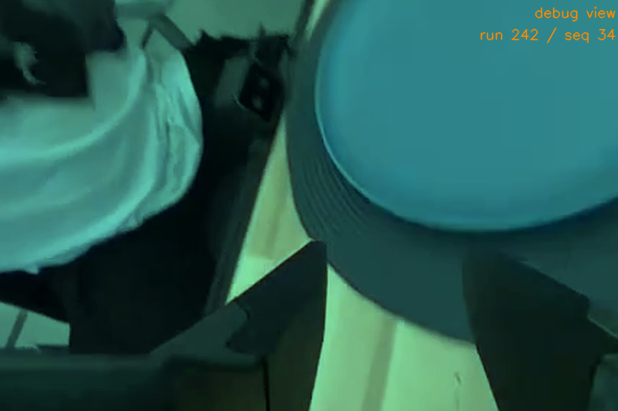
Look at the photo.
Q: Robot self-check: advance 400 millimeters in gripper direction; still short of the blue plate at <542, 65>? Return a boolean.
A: False
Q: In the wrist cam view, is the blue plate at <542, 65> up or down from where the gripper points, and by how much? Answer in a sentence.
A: Nudge it 20 millimeters up.
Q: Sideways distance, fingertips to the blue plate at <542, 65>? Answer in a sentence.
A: That's 108 millimeters right.
